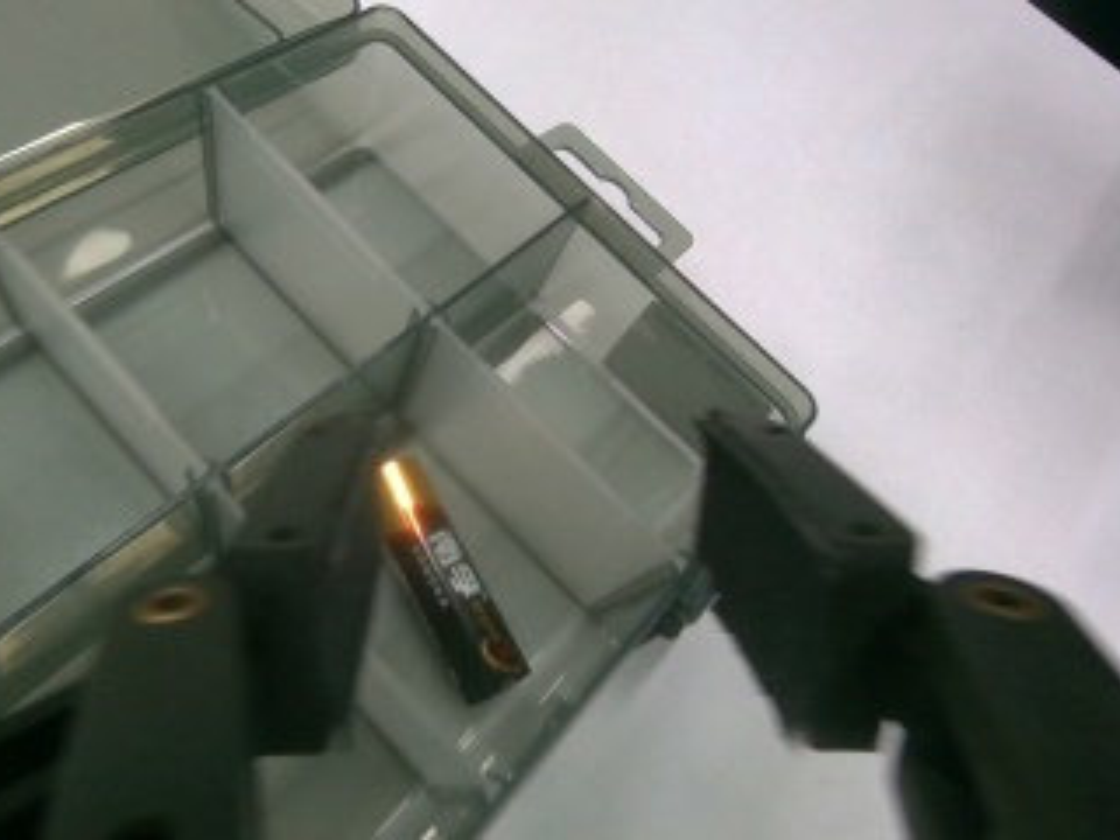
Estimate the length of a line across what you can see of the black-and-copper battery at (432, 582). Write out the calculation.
True size ≈ 1.3 cm
Endpoints: (410, 594), (469, 564)
Size in pixels = sqrt((469 - 410)^2 + (594 - 564)^2) = 66 px
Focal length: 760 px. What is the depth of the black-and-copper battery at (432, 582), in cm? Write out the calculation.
Depth = focal length * true size / size in pixels = 760 * 1.3 / 66 = 15.0 cm
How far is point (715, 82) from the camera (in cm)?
25.1
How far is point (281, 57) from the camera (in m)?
0.16
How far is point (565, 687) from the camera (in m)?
0.16
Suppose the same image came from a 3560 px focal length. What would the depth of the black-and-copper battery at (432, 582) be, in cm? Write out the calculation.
Depth = focal length * true size / size in pixels = 3560 * 1.3 / 66 = 70.1 cm
